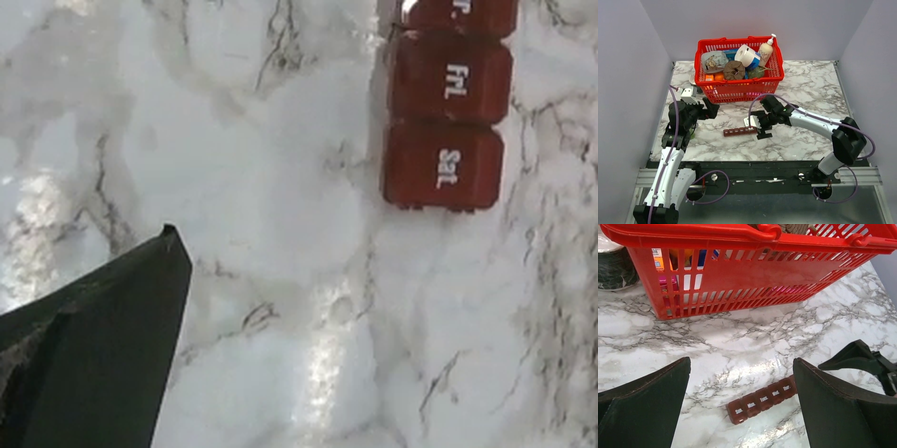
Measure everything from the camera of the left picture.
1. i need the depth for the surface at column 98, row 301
~11.9 cm.
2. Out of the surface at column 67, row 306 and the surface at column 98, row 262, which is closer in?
The surface at column 67, row 306.
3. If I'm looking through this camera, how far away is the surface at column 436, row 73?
~23.6 cm.
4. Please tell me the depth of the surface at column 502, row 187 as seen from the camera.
~26.6 cm.
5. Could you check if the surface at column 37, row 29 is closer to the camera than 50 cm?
Yes.
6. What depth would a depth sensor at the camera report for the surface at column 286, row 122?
~25.9 cm.
